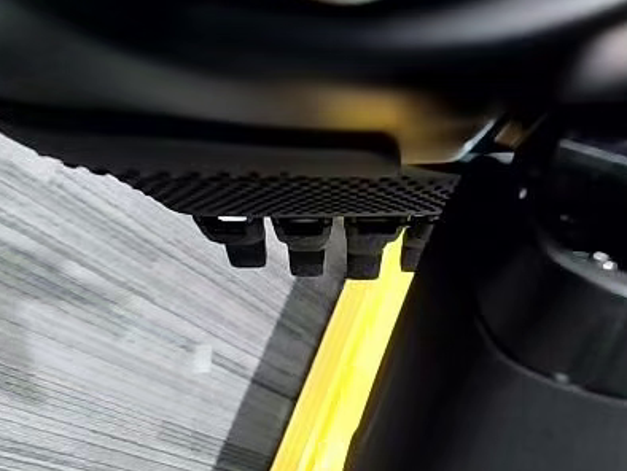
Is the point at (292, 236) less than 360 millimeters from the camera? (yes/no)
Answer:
Yes.
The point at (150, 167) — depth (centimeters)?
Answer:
7.4 centimeters from the camera.
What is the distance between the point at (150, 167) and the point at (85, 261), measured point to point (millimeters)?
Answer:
It's about 578 millimeters.
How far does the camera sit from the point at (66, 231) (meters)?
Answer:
0.584 meters from the camera.
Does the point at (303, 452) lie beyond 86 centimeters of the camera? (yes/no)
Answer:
No.
